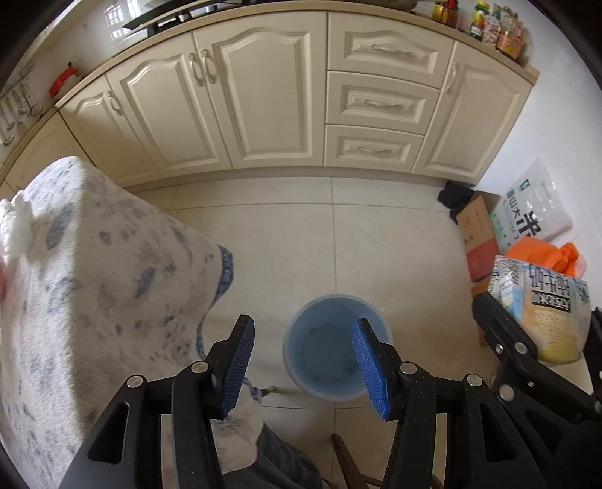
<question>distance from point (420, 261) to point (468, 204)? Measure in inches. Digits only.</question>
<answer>13.6</answer>
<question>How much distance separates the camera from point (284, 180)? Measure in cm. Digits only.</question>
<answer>100.9</answer>
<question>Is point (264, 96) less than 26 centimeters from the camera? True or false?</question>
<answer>False.</answer>
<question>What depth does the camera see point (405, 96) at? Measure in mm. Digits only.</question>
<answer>573</answer>
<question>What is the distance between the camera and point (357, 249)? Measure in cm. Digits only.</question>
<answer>85.7</answer>
